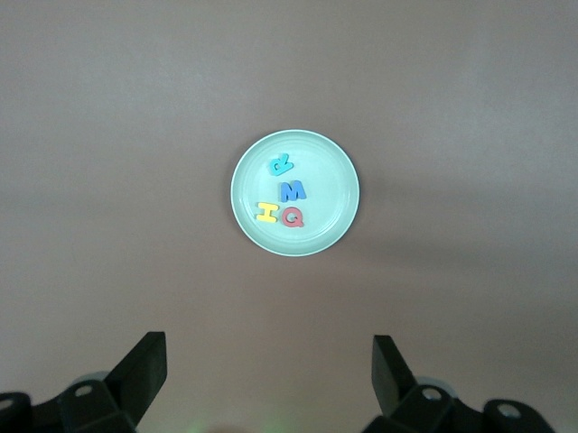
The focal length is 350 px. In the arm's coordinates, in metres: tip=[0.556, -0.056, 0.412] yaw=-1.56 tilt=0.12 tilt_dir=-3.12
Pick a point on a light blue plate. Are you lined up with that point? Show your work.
Light blue plate: at (316, 162)
Where the gripper would land: (285, 206)
Offset right in the image ≈ 0.052 m
Offset up in the image ≈ 0.069 m
Image right, in the arm's axes = (cos(yaw), sin(yaw)) = (cos(-1.56), sin(-1.56)) = (0.011, -1.000)
Image up, in the arm's axes = (-sin(yaw), cos(yaw)) = (1.000, 0.011)
Move = offset right × image right + offset up × image up = 0.052 × (0.011, -1.000) + 0.069 × (1.000, 0.011) = (0.070, -0.051) m
Target = tip + move = (0.556, -0.056) + (0.070, -0.051) = (0.626, -0.107) m
Length of the move = √(0.070² + (-0.051)²) = 0.087 m
Lined up (within 0.02 m)? 0.087 ≥ 0.02, so no
